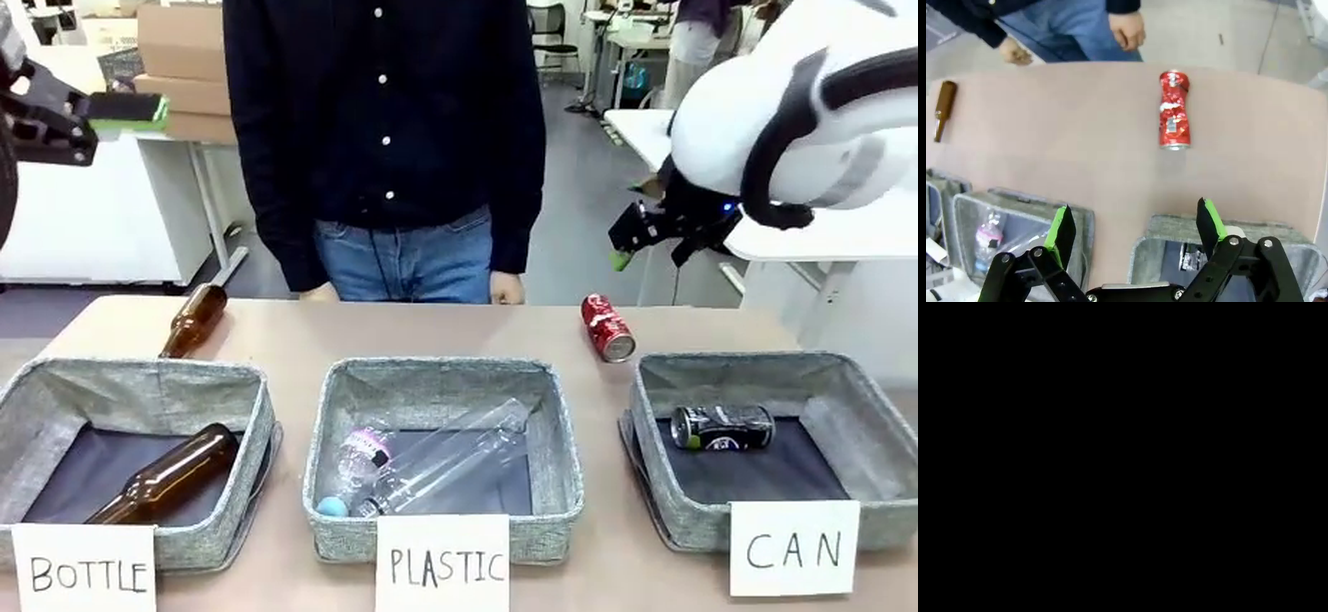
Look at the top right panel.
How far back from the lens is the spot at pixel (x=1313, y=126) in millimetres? 328
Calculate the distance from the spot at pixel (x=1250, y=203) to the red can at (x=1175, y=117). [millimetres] 198
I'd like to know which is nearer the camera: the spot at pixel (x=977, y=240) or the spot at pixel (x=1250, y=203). spot at pixel (x=1250, y=203)
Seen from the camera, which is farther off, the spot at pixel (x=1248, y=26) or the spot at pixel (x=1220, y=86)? spot at pixel (x=1248, y=26)
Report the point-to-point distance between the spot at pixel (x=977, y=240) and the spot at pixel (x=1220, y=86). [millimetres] 599
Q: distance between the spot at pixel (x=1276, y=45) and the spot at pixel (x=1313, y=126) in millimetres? 1192
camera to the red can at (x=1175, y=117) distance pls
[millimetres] 349
